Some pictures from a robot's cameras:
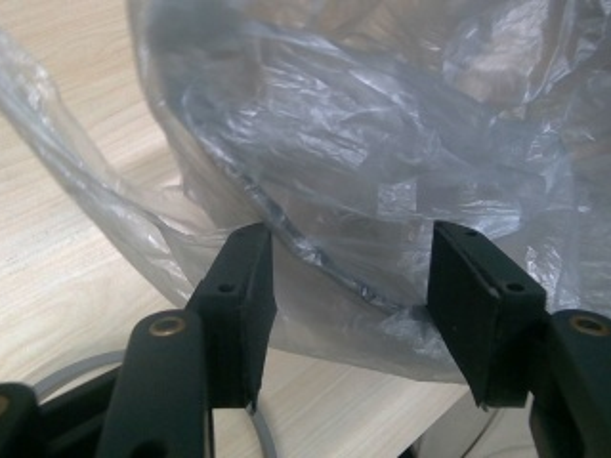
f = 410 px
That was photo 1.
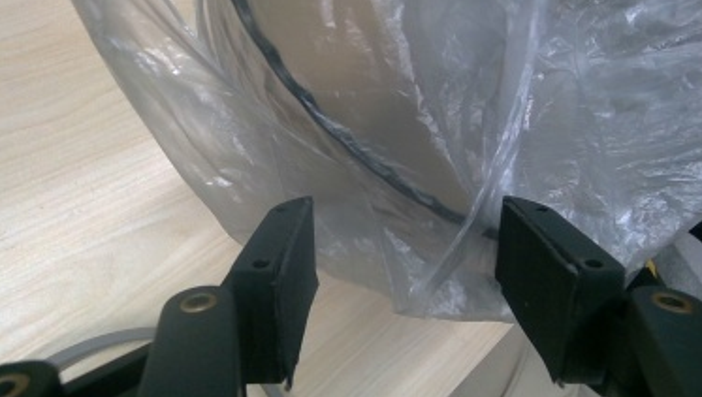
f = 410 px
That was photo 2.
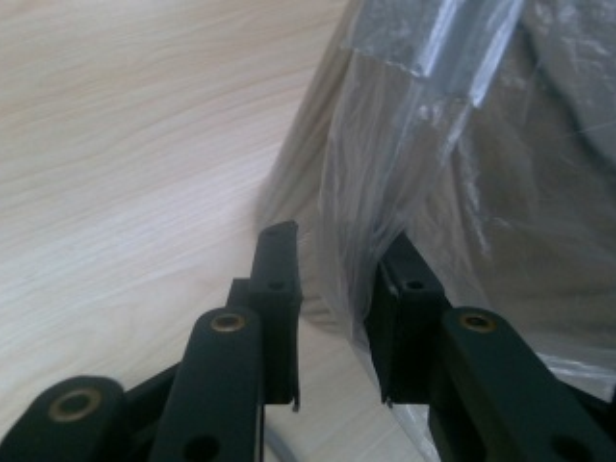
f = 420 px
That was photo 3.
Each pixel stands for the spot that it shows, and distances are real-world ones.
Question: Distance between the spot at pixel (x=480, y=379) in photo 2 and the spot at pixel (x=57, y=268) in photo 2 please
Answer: 0.414 meters

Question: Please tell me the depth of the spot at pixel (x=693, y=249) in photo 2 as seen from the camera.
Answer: 1.354 meters

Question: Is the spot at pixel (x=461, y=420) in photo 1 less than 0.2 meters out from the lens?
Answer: no

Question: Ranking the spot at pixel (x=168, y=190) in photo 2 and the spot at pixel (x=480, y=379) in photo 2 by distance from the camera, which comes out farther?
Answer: the spot at pixel (x=480, y=379) in photo 2

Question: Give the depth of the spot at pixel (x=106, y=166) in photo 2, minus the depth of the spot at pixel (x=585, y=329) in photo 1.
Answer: 0.243 meters

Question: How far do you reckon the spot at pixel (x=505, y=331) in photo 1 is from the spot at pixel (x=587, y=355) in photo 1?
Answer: 0.015 meters

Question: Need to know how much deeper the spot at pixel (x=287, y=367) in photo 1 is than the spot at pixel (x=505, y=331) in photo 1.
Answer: 0.266 meters

